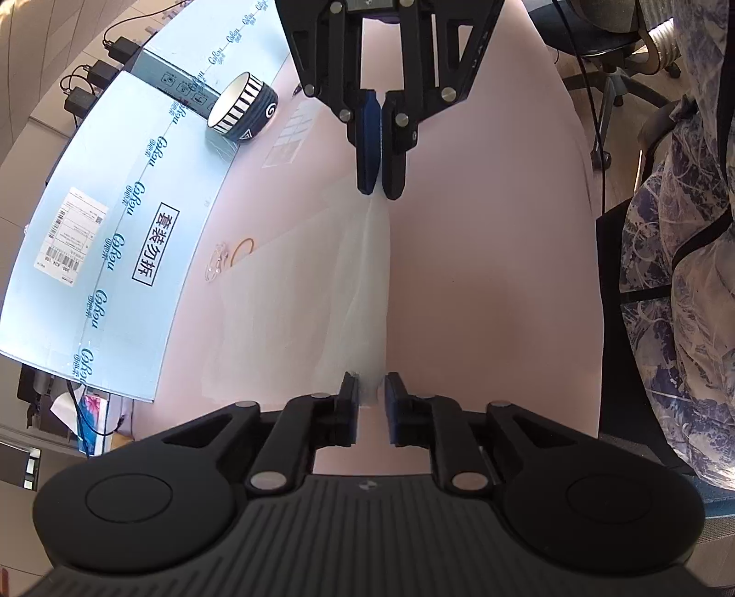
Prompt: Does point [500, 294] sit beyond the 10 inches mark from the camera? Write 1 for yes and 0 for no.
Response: 0

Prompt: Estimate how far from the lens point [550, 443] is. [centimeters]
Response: I'd say 7.2 centimeters.

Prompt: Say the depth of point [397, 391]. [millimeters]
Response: I'd say 119 millimeters.

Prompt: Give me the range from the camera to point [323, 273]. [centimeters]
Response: 25.2 centimeters from the camera.

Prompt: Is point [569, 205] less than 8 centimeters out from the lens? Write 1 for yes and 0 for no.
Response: 0

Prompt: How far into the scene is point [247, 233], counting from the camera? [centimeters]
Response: I'd say 37.6 centimeters.

